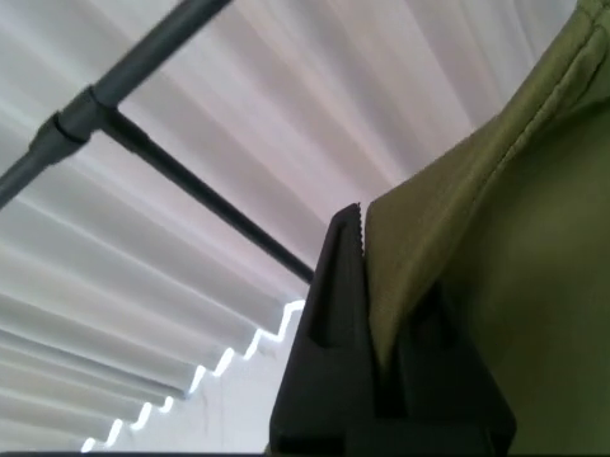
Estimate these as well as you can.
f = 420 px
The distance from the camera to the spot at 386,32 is 0.956 m.
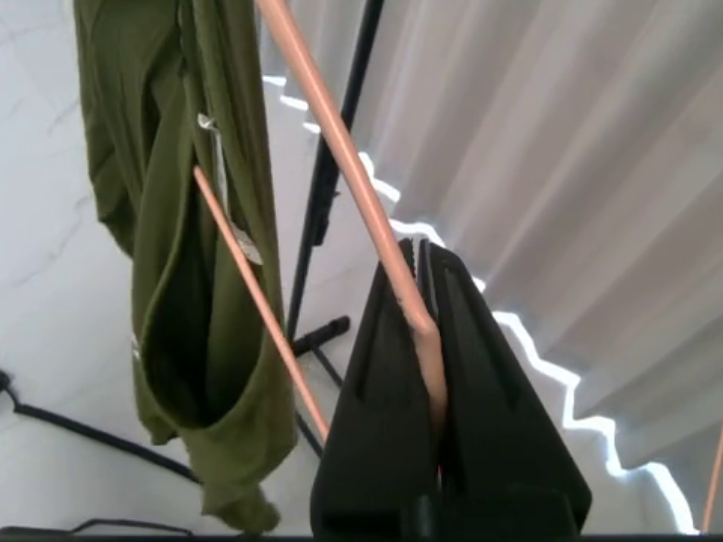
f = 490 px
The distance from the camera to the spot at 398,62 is 1.390 m.
